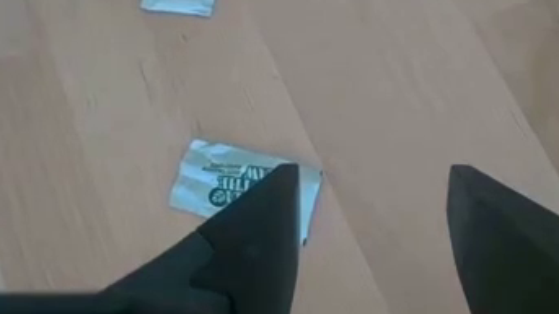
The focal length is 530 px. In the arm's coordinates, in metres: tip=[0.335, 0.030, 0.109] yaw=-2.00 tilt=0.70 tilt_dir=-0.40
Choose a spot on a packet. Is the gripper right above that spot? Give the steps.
Packet: pixel (225, 178)
Spot straight below the gripper: (350, 254)
Offset right in the picture ≈ -0.054 m
Offset up in the picture ≈ 0.031 m
Picture right, in the arm's axes = (cos(yaw), sin(yaw)) = (cos(-2.00), sin(-2.00)) = (-0.416, -0.909)
Picture up, in the arm's axes = (-sin(yaw), cos(yaw)) = (0.909, -0.416)
Move = offset right × picture right + offset up × picture up = -0.054 × (-0.416, -0.909) + 0.031 × (0.909, -0.416) = (0.051, 0.036) m
Target = tip + move = (0.335, 0.030) + (0.051, 0.036) = (0.386, 0.066) m
Length of the move = √(0.051² + 0.036²) = 0.062 m
Lined up (within 0.02 m)? 0.062 ≥ 0.02, so no
